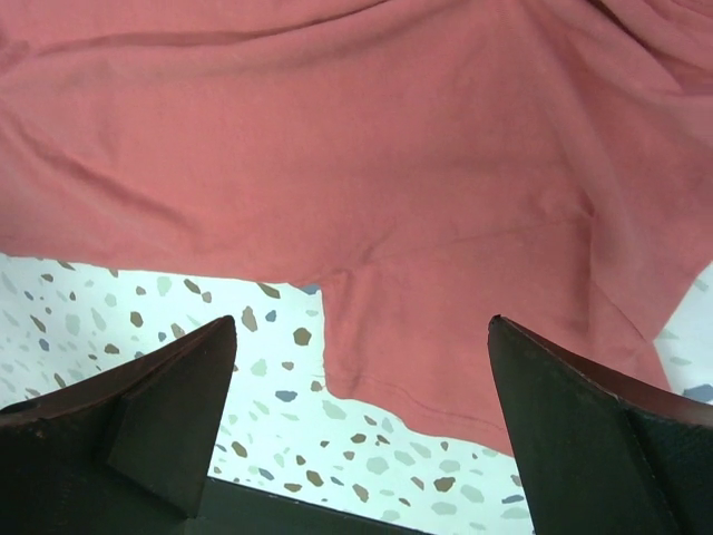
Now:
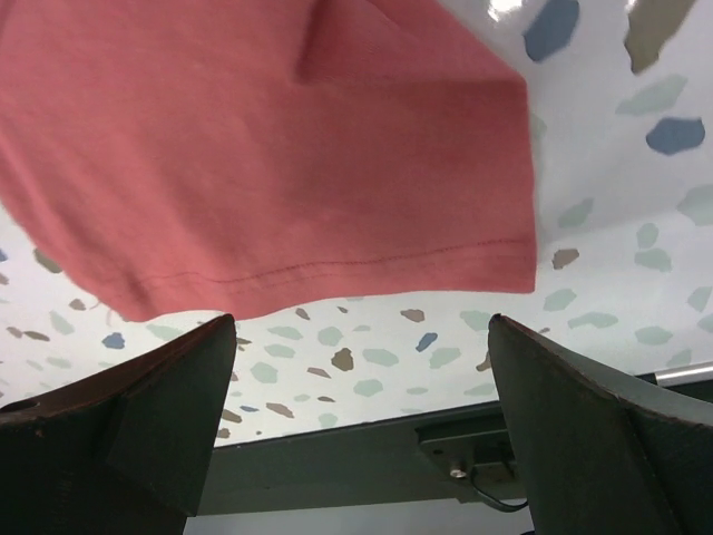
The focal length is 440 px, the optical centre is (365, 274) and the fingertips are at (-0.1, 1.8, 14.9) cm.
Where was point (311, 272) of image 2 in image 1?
[482, 426]
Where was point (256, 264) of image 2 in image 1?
[455, 407]
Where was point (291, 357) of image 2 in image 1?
[408, 465]
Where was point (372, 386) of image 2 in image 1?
[448, 508]
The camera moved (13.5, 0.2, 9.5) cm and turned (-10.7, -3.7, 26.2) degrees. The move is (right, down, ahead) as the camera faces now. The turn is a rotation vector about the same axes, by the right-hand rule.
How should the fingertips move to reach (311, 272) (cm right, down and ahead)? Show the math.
Match in image 1: (482, 426)
Lens distortion: small
With the camera's turn undone = (482, 426) rotated by (10.7, 3.7, -26.2) degrees = (544, 272)
Parallax in x = 544 - 311 = 233 px
Pixels from centre = 544 - 365 = 179 px
Depth = (focal length * move right - pixels from centre * move ahead) / parallax = (440 * 13.5 - 179 * 9.5) / 233 = (5940 - 1700.5) / 233 = 4239.5 / 233 = 18.2 cm
Right of the camera = (x - centre x) * depth / focal length = (311 - 365) * 18.2 / 440 = -2.2 cm
Down from the camera = (y - centre y) * depth / focal length = (272 - 274) * 18.2 / 440 = -0.1 cm
Offset = (right, down, depth) - fingertips = (-2.2, -0.1, 18.2) - (-0.1, 1.8, 14.9) = (-2.1, -1.9, 3.3) cm
Between the fingers? no
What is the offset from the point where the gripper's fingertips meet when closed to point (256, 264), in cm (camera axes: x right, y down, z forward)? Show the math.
Match in image 1: (455, 407)
Lens distortion: small
With the camera's turn undone = (455, 407) rotated by (10.7, 3.7, -26.2) degrees = (512, 267)
Parallax in x = 512 - 256 = 256 px
Pixels from centre = 512 - 365 = 147 px
Depth = (focal length * move right - pixels from centre * move ahead) / parallax = (440 * 13.5 - 147 * 9.5) / 256 = (5940 - 1396.5) / 256 = 4543.5 / 256 = 17.7 cm
Right of the camera = (x - centre x) * depth / focal length = (256 - 365) * 17.7 / 440 = -4.4 cm
Down from the camera = (y - centre y) * depth / focal length = (264 - 274) * 17.7 / 440 = -0.4 cm
Offset = (right, down, depth) - fingertips = (-4.4, -0.4, 17.7) - (-0.1, 1.8, 14.9) = (-4.3, -2.2, 2.8) cm
Between the fingers? no
